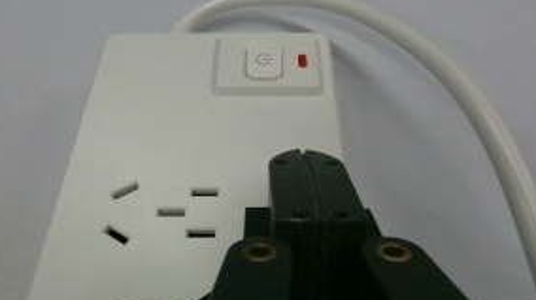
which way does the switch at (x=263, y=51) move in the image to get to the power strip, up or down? Down
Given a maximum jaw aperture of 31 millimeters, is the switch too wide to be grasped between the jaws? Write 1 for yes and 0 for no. 0
